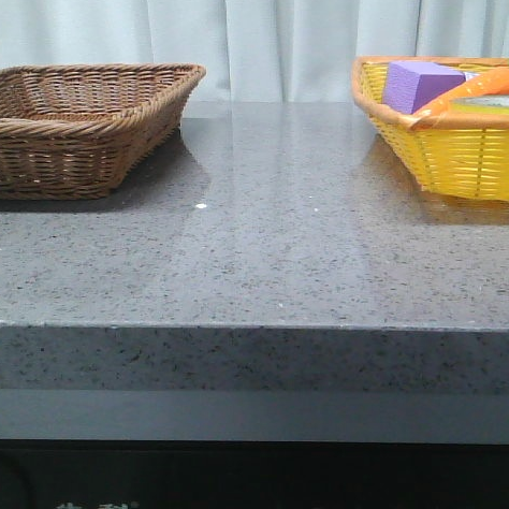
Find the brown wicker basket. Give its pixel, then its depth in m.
(54, 131), 0.350 m
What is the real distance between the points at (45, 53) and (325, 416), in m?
0.781
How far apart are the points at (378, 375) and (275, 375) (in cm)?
5.1
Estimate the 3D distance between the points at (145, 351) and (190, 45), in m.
0.663
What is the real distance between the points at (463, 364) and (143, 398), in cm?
17.2
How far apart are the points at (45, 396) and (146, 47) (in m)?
0.660
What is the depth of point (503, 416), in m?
0.295
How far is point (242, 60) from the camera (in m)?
0.808
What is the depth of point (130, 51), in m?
0.828
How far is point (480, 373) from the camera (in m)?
0.259
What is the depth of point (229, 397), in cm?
29.3
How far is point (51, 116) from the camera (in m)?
0.656
